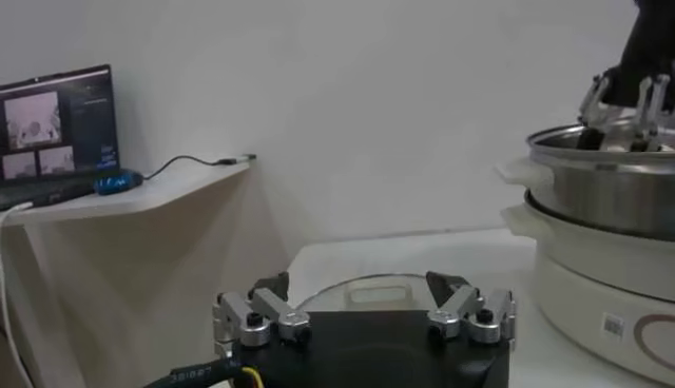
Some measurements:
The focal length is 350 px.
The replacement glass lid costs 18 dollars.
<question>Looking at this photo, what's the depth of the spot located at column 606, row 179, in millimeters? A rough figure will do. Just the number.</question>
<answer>299</answer>
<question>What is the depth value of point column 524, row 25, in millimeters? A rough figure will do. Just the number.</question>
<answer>634</answer>
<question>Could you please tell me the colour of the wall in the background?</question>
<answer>White or light grey</answer>
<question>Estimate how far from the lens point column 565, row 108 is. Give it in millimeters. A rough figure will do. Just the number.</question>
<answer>654</answer>
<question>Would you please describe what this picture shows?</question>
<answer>A robot's gripper is in front of a white table with a lid and a stacked electric cooking pot, while another gripper reaches into the pot and a laptop sits on a shelf to the left.</answer>
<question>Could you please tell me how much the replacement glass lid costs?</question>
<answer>The replacement glass lid costs 18 dollars.</answer>
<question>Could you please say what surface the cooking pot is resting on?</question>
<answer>A white table</answer>
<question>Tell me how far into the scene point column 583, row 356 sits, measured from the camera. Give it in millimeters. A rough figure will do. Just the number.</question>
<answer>362</answer>
